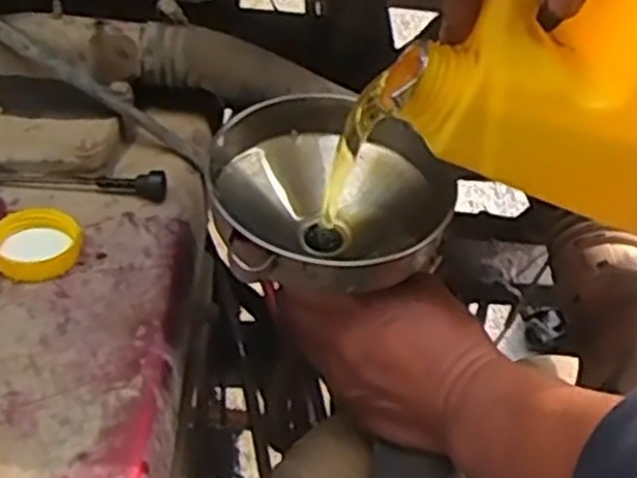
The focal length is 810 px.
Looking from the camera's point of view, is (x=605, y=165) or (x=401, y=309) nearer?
(x=605, y=165)

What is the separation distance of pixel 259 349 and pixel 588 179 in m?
0.64

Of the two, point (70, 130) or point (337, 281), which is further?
point (70, 130)

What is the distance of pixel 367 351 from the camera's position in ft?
1.46

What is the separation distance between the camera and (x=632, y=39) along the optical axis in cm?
35.5

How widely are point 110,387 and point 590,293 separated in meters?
0.31

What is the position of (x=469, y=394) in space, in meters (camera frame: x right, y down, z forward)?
(0.081, 0.083, 0.429)

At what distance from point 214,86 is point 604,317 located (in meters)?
0.30

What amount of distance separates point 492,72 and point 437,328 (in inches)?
5.74

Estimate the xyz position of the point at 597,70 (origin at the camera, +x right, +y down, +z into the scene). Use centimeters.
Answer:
(12.9, -7.8, 36.7)

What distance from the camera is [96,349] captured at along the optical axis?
413mm

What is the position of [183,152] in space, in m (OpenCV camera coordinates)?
(-0.090, -0.058, 0.542)

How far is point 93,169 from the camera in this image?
505 millimetres

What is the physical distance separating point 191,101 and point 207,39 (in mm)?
55

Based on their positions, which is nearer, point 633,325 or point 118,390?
point 118,390

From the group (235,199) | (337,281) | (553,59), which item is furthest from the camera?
(235,199)

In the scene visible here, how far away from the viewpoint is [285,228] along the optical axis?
1.589 feet

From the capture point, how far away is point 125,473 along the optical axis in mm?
369

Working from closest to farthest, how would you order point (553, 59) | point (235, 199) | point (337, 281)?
point (553, 59), point (337, 281), point (235, 199)

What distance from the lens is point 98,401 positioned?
0.39 m

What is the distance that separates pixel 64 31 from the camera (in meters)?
0.53

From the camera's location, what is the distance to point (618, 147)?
37.9 centimetres

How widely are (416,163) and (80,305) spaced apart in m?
0.21
